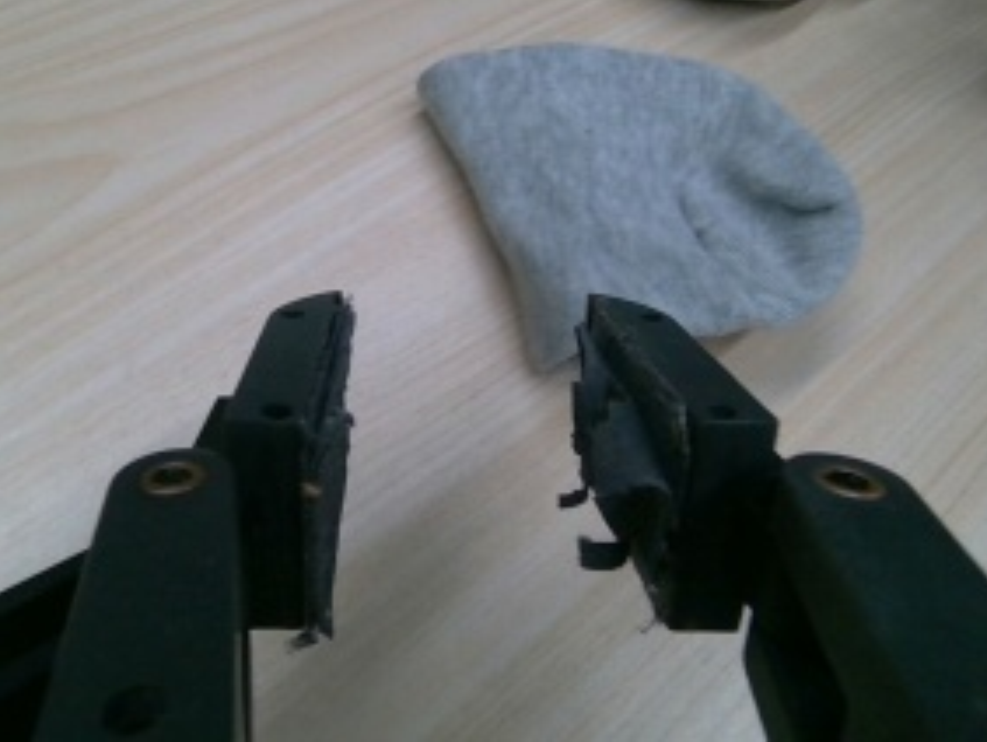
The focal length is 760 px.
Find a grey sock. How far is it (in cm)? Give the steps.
Pixel: (666, 201)
Opposite edges: (484, 215), (820, 150)
Apparent span = √((820 - 484)² + (215 - 150)²) = 342 px
Physical span ≈ 7.4 cm
Distance from the camera = focal length · physical span / apparent span = 760 · 7.4 / 342 = 16.4 cm
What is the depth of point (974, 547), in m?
0.139
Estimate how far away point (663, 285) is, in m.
0.140
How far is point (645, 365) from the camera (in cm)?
8.2
